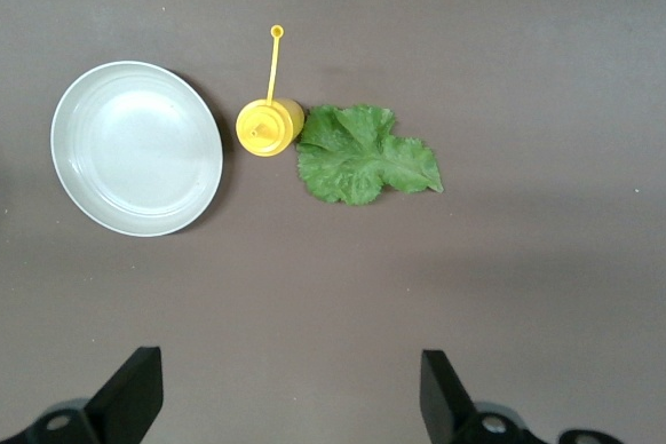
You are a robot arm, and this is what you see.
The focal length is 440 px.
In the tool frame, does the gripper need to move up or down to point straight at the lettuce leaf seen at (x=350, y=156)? To aim directly at the lettuce leaf seen at (x=350, y=156), the end effector must shift, in its own frame, up.
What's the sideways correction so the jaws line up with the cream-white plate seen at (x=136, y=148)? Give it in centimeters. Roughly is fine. I'd say 20 cm left.
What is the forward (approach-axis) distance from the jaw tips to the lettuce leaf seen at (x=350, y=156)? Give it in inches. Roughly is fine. About 14 in along the axis.
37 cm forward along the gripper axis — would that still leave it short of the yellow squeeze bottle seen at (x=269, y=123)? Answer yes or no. no
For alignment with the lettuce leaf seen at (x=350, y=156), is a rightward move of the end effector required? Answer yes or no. yes
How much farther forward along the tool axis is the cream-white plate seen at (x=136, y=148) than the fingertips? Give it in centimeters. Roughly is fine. It's 36 cm.
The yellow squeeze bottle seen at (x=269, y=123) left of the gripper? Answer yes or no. yes
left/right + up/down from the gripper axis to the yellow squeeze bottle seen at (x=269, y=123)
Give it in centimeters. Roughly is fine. It's 3 cm left and 10 cm up in the gripper's frame.
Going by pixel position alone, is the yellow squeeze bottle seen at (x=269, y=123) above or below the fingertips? In the picture, the yellow squeeze bottle seen at (x=269, y=123) is above the fingertips.
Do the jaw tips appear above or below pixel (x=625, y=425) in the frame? The jaw tips appear above pixel (x=625, y=425) in the frame.
